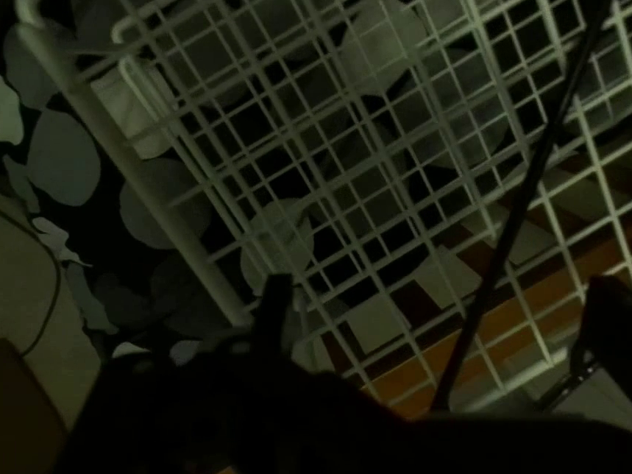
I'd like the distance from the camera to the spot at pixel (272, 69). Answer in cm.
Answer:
Around 52.7 centimeters.
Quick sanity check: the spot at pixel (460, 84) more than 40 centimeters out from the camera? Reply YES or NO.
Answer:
YES.
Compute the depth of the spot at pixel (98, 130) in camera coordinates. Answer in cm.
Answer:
Around 18.4 centimeters.
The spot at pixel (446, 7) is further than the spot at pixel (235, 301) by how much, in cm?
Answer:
Around 30.7 centimeters.
